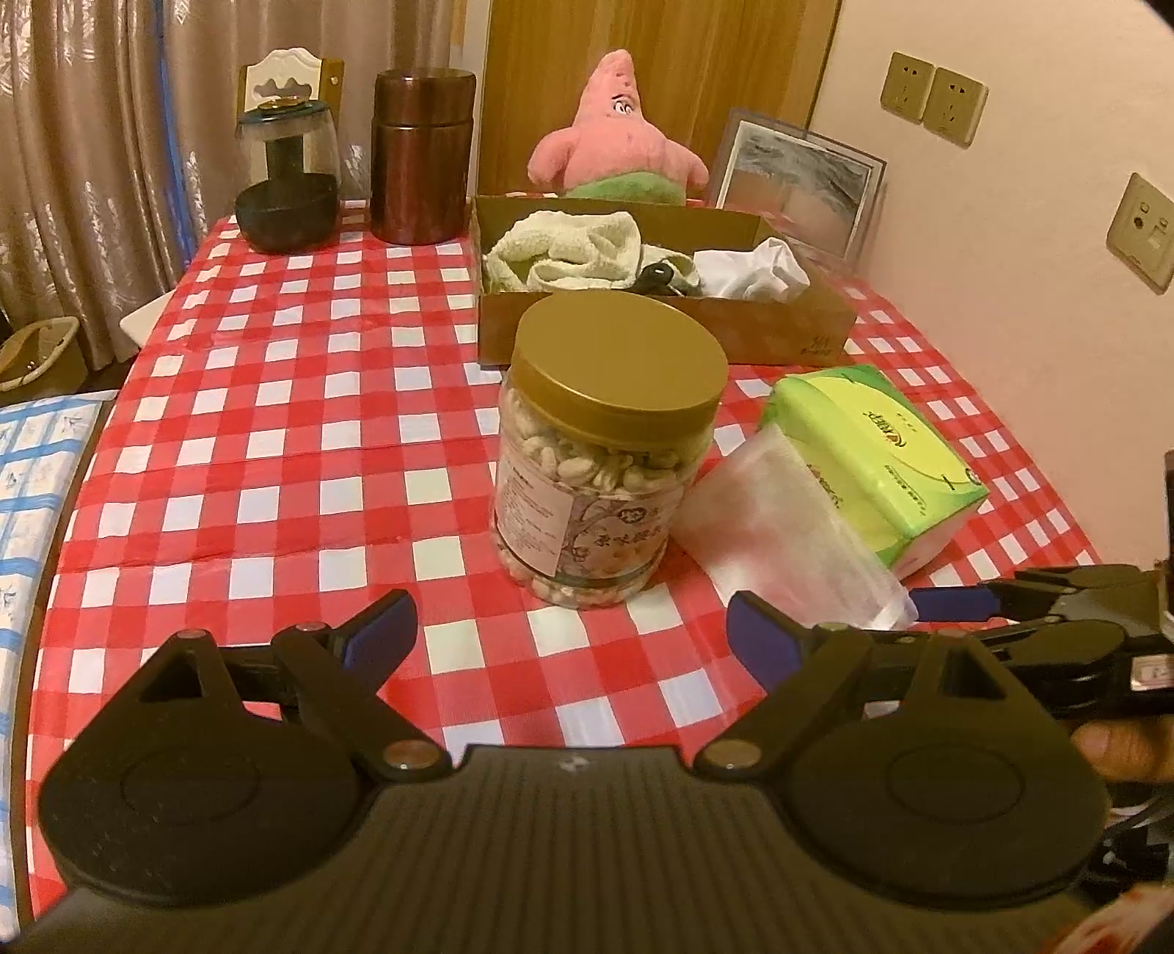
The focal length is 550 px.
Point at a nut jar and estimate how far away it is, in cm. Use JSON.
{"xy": [613, 385], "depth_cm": 20.7}
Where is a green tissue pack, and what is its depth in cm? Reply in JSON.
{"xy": [890, 475], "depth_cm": 26.3}
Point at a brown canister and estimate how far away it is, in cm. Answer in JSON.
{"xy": [422, 127], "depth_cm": 46.5}
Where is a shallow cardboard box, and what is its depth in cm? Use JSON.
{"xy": [808, 329], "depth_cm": 44.5}
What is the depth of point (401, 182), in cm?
50.4
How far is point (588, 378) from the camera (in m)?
0.207
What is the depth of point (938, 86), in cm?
44.0
